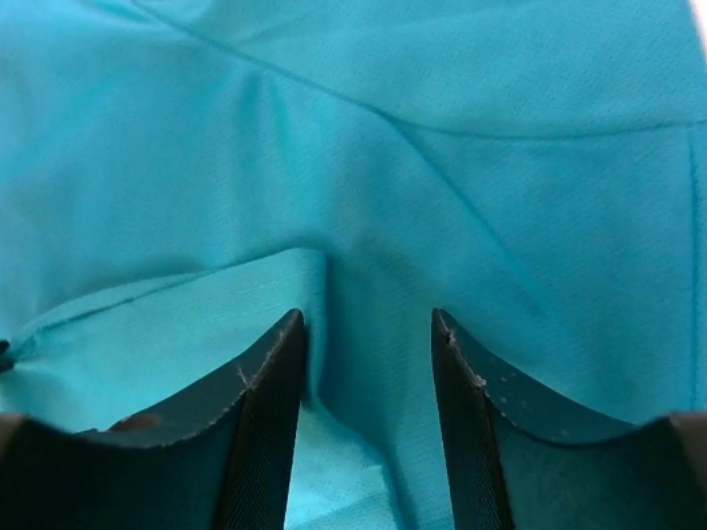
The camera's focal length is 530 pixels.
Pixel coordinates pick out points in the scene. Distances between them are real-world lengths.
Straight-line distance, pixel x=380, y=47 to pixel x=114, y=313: 13 centimetres.
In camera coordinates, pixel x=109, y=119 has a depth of 19 centimetres.
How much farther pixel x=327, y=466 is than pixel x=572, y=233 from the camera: 2 centimetres.
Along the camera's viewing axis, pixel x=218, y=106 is 17 centimetres out.
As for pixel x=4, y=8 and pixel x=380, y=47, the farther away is pixel x=4, y=8.
